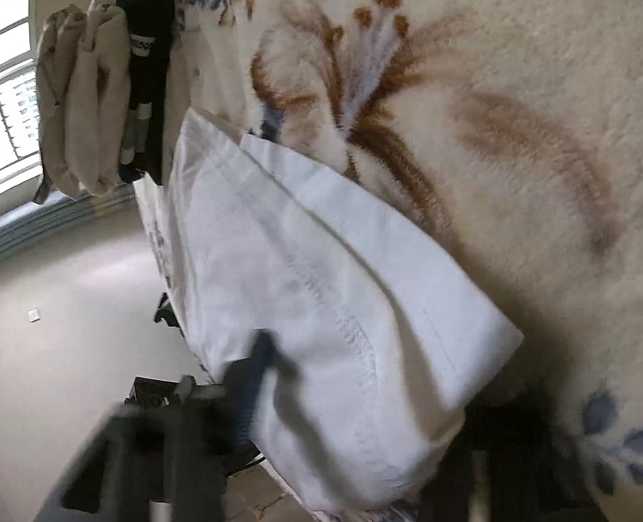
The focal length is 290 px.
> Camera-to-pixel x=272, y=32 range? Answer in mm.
109
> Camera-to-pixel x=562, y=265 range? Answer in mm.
53
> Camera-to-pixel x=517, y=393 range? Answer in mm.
68
